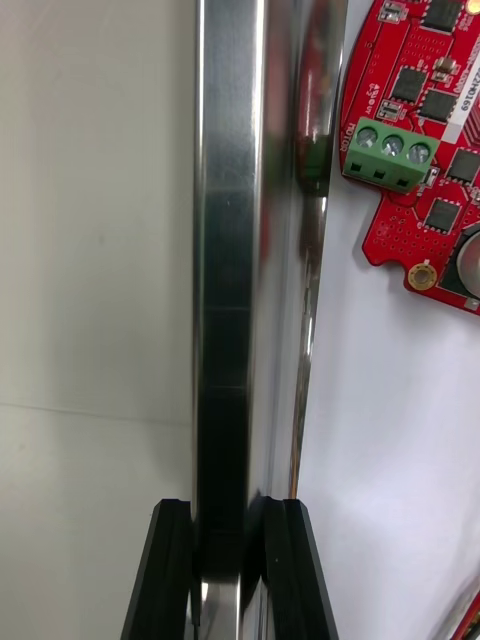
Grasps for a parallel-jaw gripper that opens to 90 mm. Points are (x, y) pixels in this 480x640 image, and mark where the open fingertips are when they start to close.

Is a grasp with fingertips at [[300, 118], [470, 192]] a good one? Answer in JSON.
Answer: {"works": true}

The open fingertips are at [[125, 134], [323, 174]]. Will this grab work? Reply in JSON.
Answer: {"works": false, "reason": "misses"}

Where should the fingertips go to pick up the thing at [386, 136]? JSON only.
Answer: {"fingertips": [[355, 230], [419, 70]]}

